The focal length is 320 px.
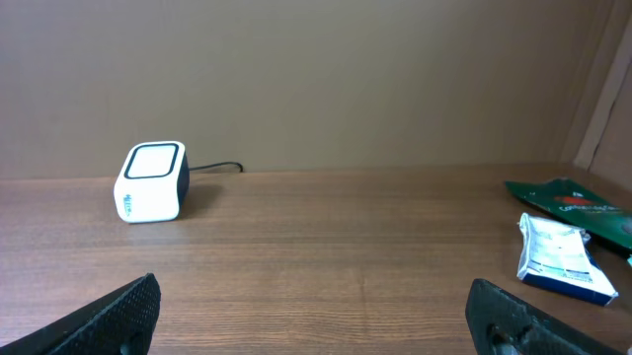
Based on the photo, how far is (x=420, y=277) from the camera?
362 millimetres

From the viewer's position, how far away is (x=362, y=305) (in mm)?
328

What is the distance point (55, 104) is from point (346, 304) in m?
0.61

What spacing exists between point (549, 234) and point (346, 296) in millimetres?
274

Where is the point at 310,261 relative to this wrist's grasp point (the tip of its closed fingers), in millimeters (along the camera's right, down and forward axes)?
(-3, 69, 296)

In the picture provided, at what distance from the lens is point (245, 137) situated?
1.991 feet

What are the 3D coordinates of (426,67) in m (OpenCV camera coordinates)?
(0.198, -0.191, 0.560)

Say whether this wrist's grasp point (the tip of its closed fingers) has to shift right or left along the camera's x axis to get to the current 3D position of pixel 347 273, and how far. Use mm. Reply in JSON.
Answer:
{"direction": "right", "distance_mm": 39}

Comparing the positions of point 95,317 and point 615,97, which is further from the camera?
point 615,97

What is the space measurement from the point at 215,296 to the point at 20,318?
0.19 metres

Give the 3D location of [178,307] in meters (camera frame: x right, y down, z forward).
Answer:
(-0.139, 0.135, 0.328)

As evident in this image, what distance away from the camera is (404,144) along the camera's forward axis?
2.042 ft

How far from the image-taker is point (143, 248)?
1.375 feet

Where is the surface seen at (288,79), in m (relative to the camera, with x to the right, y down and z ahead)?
(-0.042, -0.170, 0.562)

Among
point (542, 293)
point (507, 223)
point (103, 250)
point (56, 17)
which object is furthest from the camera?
point (56, 17)

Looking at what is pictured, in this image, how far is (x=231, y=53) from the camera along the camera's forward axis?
541 millimetres

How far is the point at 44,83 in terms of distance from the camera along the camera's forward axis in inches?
21.79

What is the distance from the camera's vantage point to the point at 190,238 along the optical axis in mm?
437

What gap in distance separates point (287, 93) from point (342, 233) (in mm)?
275

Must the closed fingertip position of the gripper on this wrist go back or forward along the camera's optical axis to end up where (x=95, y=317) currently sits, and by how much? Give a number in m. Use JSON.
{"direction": "back", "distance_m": 0.026}

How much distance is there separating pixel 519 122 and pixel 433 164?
17.7cm

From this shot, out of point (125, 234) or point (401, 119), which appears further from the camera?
point (401, 119)

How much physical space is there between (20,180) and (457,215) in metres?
0.81

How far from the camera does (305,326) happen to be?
0.999 ft

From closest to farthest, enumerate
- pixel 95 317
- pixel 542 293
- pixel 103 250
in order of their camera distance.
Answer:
pixel 95 317 < pixel 542 293 < pixel 103 250

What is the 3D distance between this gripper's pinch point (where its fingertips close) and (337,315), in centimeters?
24.6

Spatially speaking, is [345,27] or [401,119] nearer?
[345,27]
